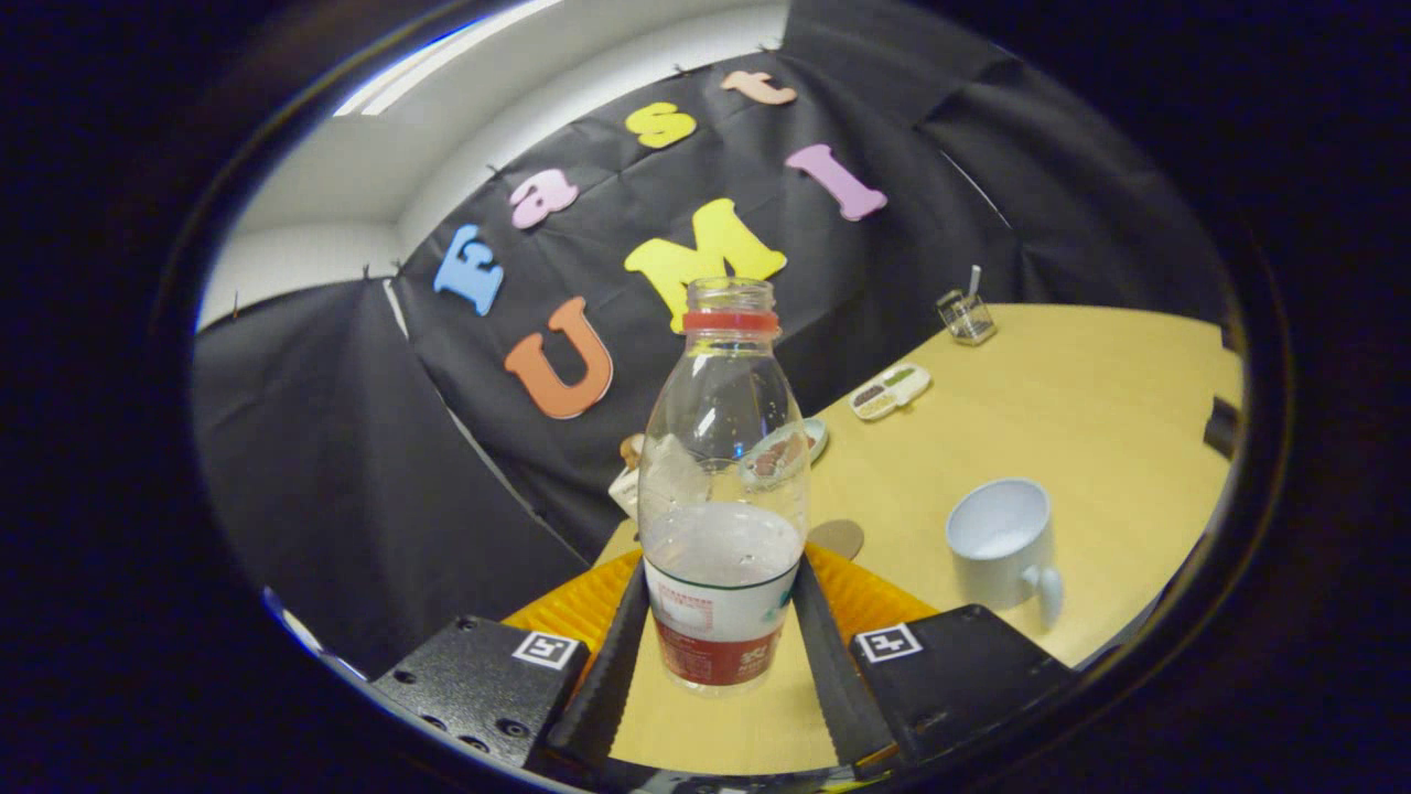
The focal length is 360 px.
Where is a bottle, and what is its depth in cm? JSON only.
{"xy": [722, 486], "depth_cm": 9.5}
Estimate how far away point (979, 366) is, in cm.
51.0
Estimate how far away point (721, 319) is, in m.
0.096
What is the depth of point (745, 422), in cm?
9.7
